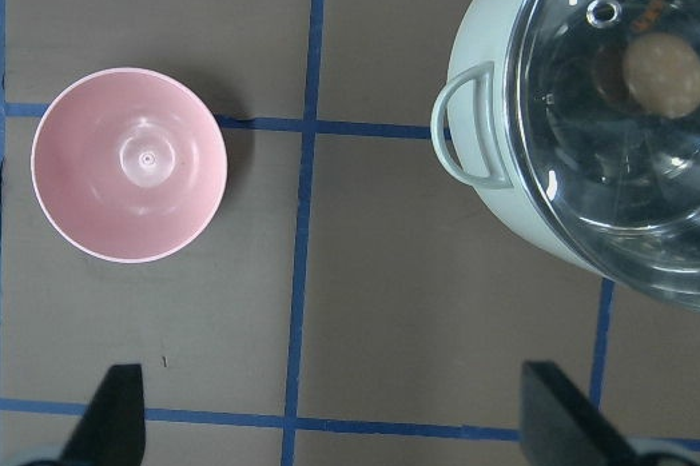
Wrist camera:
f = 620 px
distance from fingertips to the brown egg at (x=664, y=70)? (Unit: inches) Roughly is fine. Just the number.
15
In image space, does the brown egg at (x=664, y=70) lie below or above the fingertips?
above
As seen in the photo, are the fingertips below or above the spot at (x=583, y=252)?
below
